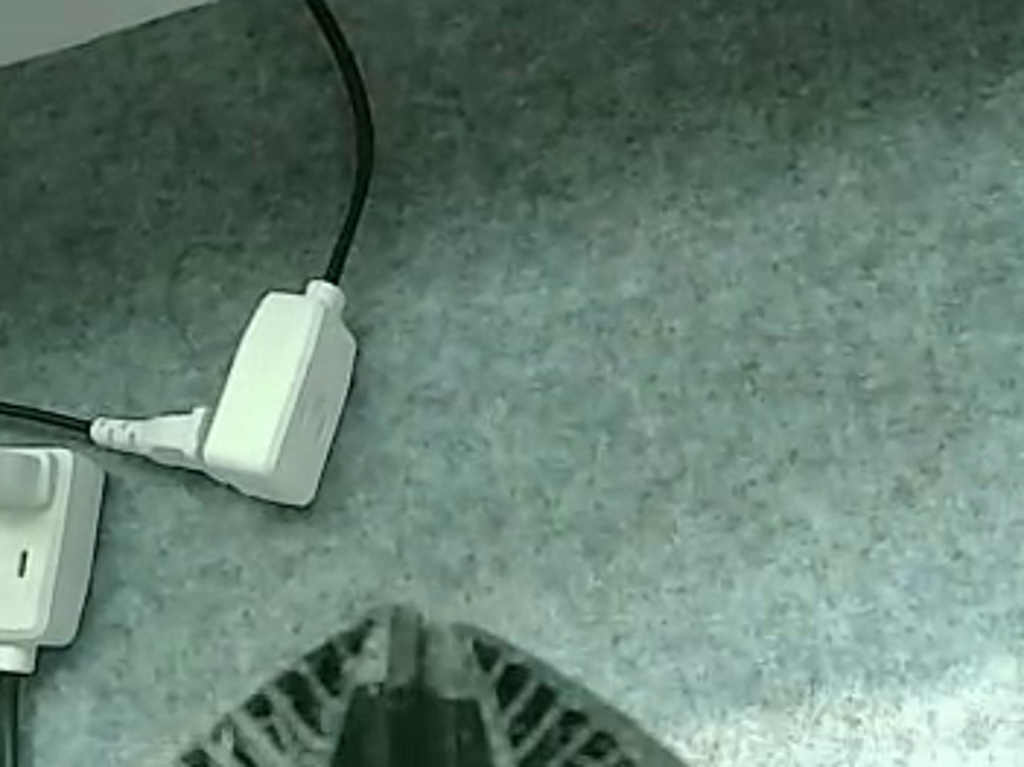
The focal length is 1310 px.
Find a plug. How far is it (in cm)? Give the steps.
Location: (21, 555)
Edges: (4, 672), (41, 448)
Span in the image = √((41 − 4)² + (672 − 448)²) = 227 px
Actual span ≈ 5.7 cm
Depth = focal length × actual span ÷ span in the image = 1310 × 5.7 ÷ 227 = 32.9 cm
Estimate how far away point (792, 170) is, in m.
0.358
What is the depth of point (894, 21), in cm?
36.9
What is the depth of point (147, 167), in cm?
39.5
